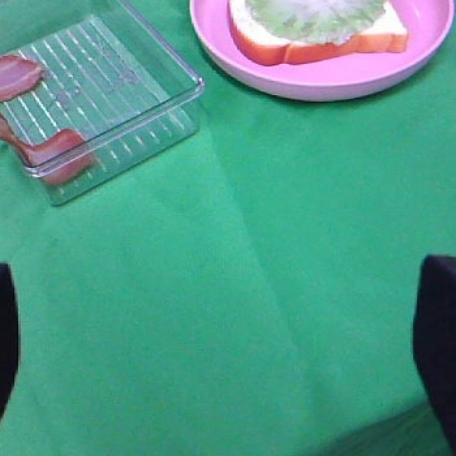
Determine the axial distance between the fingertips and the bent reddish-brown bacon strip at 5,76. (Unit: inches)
16.1in
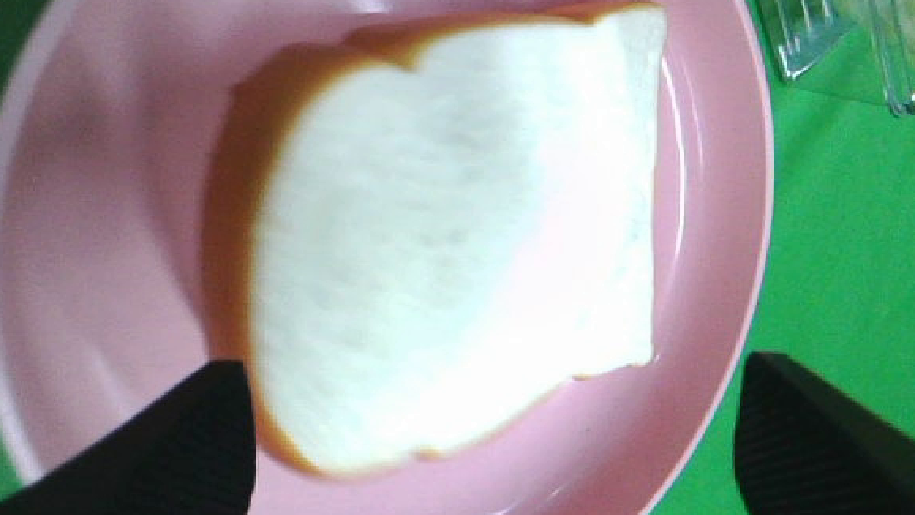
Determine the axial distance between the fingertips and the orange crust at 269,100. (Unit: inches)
2.4in
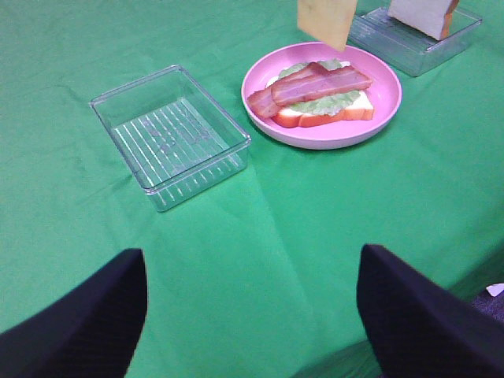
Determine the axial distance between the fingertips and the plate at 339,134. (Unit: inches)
15.0in
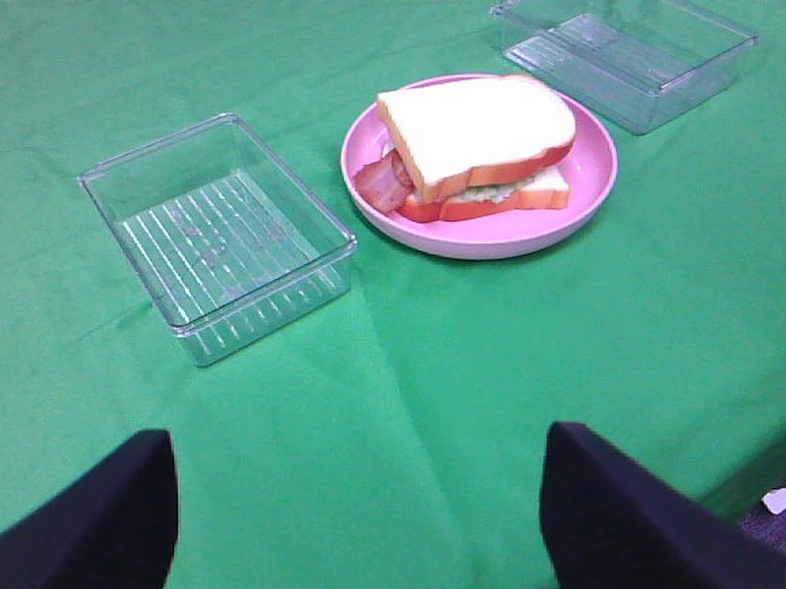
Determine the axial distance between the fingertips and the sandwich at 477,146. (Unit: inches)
15.7in
